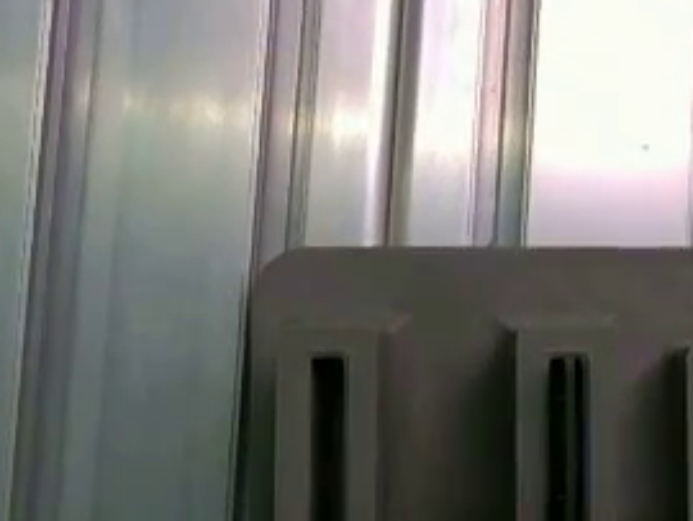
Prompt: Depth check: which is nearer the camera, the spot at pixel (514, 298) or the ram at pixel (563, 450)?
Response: The ram at pixel (563, 450), I think.

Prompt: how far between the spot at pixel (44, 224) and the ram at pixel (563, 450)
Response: Straight line: 10.1 centimeters.

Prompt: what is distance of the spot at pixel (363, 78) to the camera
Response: 18.8 centimeters.

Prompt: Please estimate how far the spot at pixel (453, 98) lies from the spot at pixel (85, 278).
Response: Around 7.3 centimeters, point to point.

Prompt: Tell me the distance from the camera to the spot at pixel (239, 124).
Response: Its depth is about 18.9 centimeters.

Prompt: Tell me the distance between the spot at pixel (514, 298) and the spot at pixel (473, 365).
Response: Around 1.4 centimeters, point to point.

